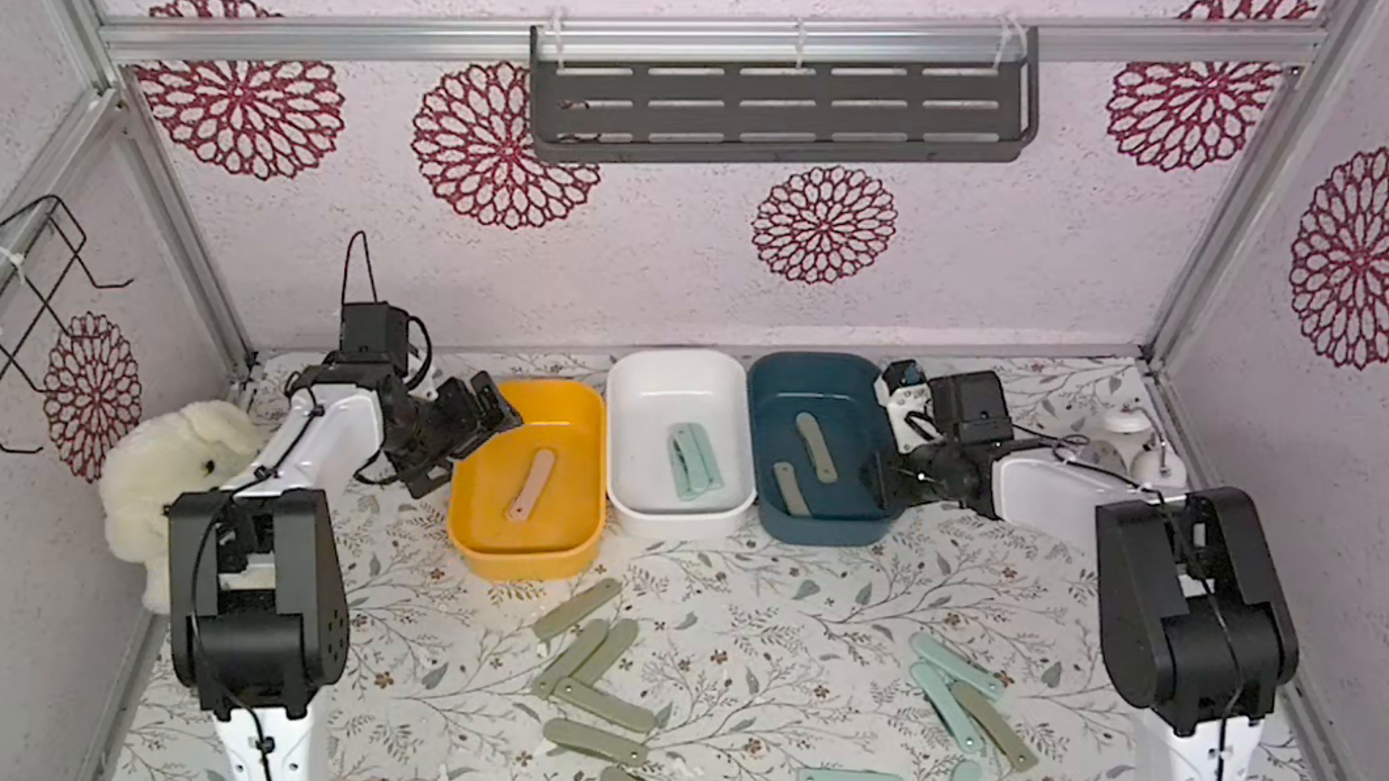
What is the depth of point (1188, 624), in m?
0.583
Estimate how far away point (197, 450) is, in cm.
89.4
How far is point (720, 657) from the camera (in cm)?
97.3
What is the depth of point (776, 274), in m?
1.202
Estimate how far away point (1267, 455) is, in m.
1.084
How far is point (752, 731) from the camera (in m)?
0.922
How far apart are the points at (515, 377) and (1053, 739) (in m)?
0.727
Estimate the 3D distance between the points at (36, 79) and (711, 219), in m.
0.680
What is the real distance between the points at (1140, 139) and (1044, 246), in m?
0.156
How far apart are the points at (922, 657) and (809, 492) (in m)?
0.222
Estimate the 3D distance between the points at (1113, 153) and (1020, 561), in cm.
46.1
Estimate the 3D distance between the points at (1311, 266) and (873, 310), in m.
0.467
